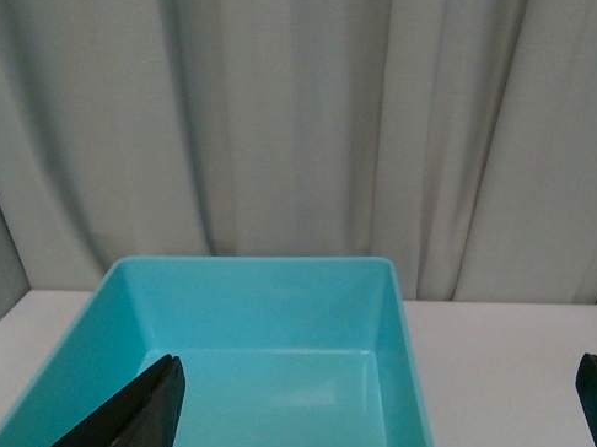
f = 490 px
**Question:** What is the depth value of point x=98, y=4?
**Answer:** 390 millimeters.

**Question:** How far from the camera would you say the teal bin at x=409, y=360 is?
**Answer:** 299 millimeters.

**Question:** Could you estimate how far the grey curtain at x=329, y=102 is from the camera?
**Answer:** 425 millimeters.

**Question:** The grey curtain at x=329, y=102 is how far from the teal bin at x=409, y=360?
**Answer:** 231 millimeters.

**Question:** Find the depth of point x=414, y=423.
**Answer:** 269 millimeters.

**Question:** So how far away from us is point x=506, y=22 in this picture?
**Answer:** 399 millimeters.

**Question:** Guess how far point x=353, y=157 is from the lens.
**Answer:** 457 millimeters.

